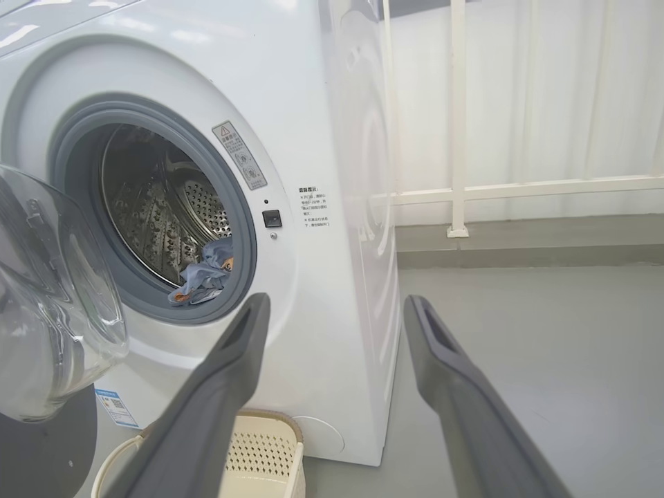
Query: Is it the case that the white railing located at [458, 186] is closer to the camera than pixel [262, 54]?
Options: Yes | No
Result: No
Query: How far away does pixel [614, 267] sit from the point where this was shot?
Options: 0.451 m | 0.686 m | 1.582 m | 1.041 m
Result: 1.041 m
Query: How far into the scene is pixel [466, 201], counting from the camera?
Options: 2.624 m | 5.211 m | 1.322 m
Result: 1.322 m
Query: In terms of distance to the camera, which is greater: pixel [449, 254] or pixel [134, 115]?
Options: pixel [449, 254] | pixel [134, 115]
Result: pixel [449, 254]
